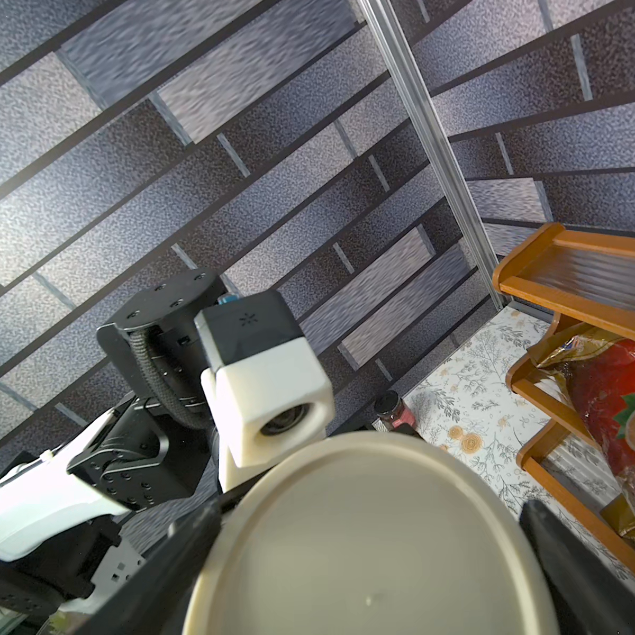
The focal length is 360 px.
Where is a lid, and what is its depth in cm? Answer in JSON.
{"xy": [370, 538], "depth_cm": 8.1}
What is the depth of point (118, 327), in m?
0.197
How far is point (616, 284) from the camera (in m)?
0.331
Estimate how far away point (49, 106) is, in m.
0.498
